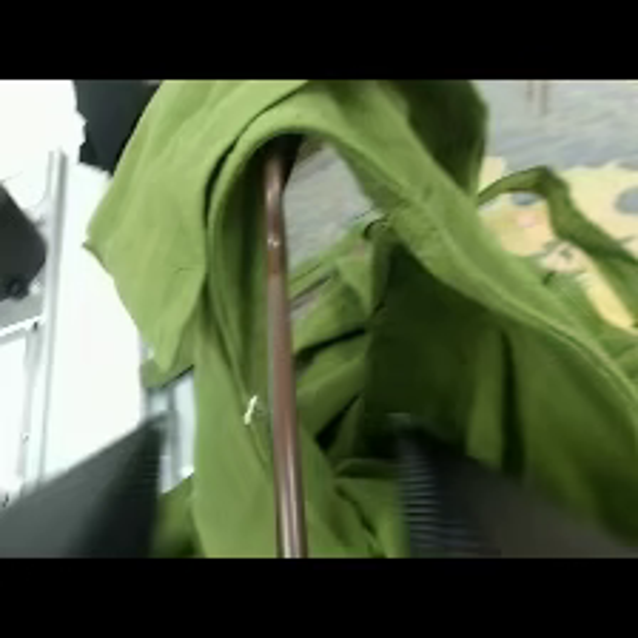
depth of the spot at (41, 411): 53.9 centimeters
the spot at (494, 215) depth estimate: 54.2 centimeters
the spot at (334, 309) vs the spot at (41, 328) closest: the spot at (334, 309)
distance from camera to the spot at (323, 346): 46.0 centimeters
